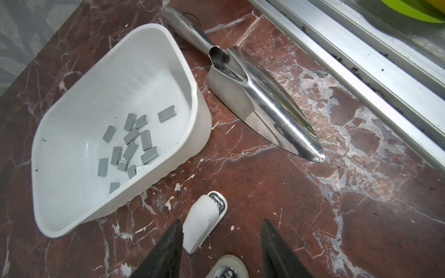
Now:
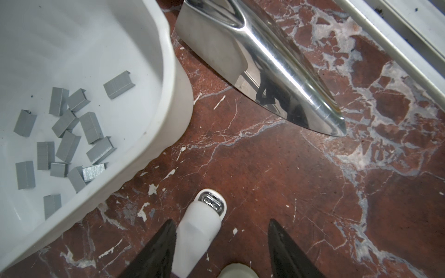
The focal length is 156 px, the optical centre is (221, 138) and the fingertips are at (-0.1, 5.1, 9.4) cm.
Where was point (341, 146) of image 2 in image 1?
[321, 170]
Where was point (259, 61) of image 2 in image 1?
[258, 103]
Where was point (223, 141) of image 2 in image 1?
[230, 157]
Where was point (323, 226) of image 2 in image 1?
[303, 235]
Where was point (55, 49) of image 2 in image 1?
[133, 90]
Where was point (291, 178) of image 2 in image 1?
[278, 190]
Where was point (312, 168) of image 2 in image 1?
[295, 185]
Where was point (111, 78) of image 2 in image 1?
[163, 109]
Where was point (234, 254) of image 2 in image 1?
[230, 247]
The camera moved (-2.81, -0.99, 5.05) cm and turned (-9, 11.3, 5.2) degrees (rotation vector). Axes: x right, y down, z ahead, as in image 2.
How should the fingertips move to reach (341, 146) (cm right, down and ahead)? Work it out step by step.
Match in image 1: (321, 170)
Lens distortion: small
Corrected for the turn = (321, 170) rotated by (9, -11.3, -5.2) degrees = (282, 136)
Shift in x = 282 - 341 = -59 px
Pixels from centre = 282 - 221 = 61 px
Depth = (focal length * move right - pixels from centre * move ahead) / shift = (156 * (-2.81) - 61 * 5.05) / (-59) = (-438.36 - 308.05) / (-59) = -746.41 / (-59) = 12.7 cm
Right of the camera = (x - centre x) * depth / focal length = (341 - 221) * 12.7 / 156 = 9.8 cm
Down from the camera = (y - centre y) * depth / focal length = (146 - 138) * 12.7 / 156 = 0.7 cm
From the fingertips = (right, down, depth) - fingertips = (9.8, 0.7, 12.7) - (-0.1, 5.1, 9.4) = (9.9, -4.4, 3.3) cm
Is that point where the fingertips would close? no
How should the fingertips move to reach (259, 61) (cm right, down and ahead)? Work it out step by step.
Match in image 1: (258, 103)
Lens distortion: small
Corrected for the turn = (258, 103) rotated by (9, -11.3, -5.2) degrees = (223, 75)
Shift in x = 223 - 259 = -36 px
Pixels from centre = 223 - 221 = 2 px
Depth = (focal length * move right - pixels from centre * move ahead) / shift = (156 * (-2.81) - 2 * 5.05) / (-36) = (-438.36 - 10.1) / (-36) = -448.46 / (-36) = 12.5 cm
Right of the camera: about 3.0 cm
Down from the camera: about -5.7 cm
From the fingertips = (right, down, depth) - fingertips = (3.0, -5.7, 12.5) - (-0.1, 5.1, 9.4) = (3.1, -10.8, 3.1) cm
Is that point where the fingertips would close? no
